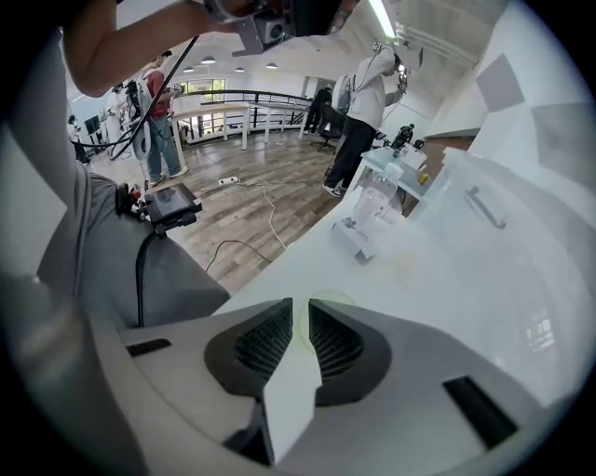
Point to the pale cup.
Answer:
(332,298)

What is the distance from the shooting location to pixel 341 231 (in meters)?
0.328

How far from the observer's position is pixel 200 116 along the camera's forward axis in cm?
195.2

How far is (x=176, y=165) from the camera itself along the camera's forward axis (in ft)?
4.866

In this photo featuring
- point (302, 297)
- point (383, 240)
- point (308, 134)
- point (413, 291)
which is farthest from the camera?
point (308, 134)

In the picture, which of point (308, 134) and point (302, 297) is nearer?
point (302, 297)

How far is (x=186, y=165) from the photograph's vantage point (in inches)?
67.91

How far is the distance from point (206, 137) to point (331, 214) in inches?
134.79

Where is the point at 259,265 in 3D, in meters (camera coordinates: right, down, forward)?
(-0.310, 0.244, 1.064)

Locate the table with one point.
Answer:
(447, 279)

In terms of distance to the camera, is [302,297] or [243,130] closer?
[302,297]

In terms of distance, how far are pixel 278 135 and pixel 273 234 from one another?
10.637 ft

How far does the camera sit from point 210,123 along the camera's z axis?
2.309 metres

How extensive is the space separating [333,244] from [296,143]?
11.304 feet

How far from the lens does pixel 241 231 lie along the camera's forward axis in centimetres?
121.7

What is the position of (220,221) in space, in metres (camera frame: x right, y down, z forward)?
(-0.741, -0.118, 1.224)

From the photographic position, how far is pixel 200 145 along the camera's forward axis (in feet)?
7.295

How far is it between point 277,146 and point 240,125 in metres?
1.337

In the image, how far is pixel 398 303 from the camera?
0.878 feet
